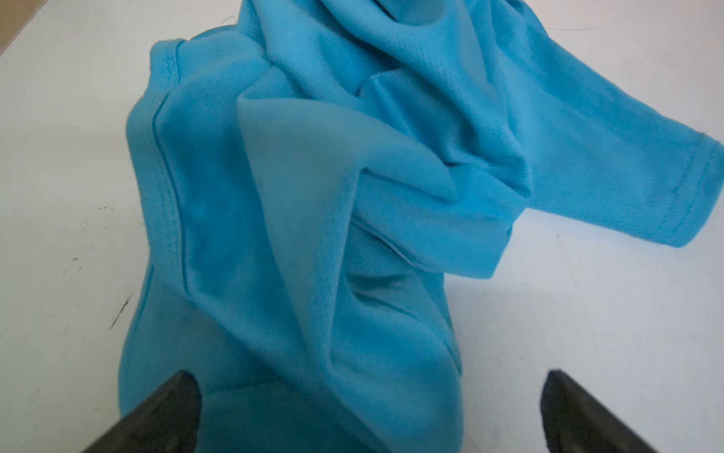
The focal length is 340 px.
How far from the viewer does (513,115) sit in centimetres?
16.6

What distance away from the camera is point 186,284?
0.385 feet

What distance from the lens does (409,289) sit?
10.7cm

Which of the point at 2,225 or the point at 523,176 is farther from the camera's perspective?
the point at 2,225

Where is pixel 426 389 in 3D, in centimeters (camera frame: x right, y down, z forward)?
(1.7, 4.0, 9.6)

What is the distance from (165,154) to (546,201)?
16.4cm

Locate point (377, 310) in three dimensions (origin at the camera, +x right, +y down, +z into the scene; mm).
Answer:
(4, 20, 90)

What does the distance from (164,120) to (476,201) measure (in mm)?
115

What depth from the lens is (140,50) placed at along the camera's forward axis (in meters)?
0.226

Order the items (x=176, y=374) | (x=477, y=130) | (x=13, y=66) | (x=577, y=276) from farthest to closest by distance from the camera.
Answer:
(x=13, y=66), (x=577, y=276), (x=477, y=130), (x=176, y=374)

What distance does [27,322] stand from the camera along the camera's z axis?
0.496ft

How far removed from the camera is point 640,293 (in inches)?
5.95

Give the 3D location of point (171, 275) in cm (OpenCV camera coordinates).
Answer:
(-6.4, 1.5, 12.0)

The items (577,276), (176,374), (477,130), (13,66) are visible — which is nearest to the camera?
(176,374)

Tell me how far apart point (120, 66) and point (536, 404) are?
286 mm

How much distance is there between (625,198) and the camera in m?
0.155

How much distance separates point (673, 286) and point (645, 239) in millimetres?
21

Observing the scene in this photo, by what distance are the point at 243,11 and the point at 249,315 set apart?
108 millimetres

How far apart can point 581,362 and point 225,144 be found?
16.0 cm

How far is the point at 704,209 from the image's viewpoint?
15.0 centimetres

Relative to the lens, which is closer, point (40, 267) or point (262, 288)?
point (262, 288)

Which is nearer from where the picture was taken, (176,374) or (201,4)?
(176,374)

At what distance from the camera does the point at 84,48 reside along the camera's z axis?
227 mm
